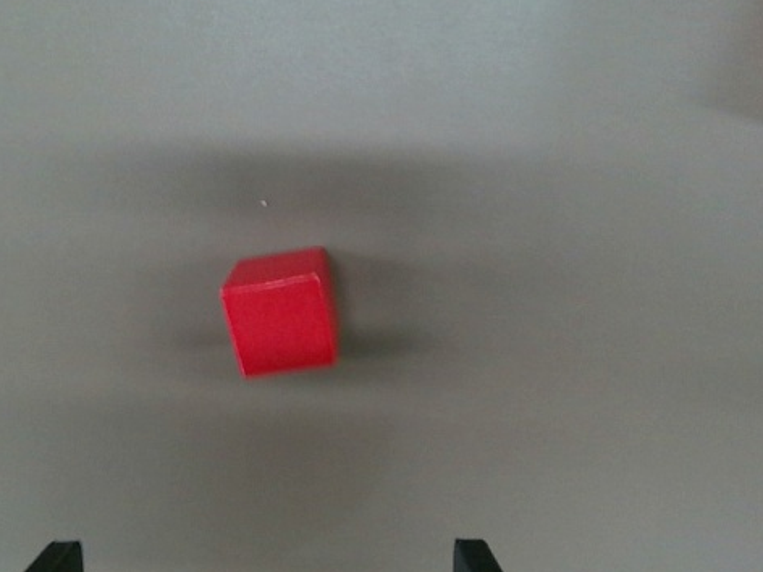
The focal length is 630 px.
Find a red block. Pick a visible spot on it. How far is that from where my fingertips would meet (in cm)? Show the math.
Where the fingertips would meet: pixel (269, 554), depth ≈ 16.4 cm
Red block: pixel (277, 298), depth ≈ 29.8 cm
Forward = object depth - fingertip depth = 29.8 - 16.4 = 13.4 cm
Right of the fingertips ≈ -0.5 cm
Down from the fingertips ≈ -7.1 cm
Distance = √(forward² + right² + down²) = √(13.4² + (-0.5)² + (-7.1)²) = 15.2 cm
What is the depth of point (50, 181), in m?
0.333
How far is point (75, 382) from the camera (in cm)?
37.7
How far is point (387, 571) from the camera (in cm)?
41.9
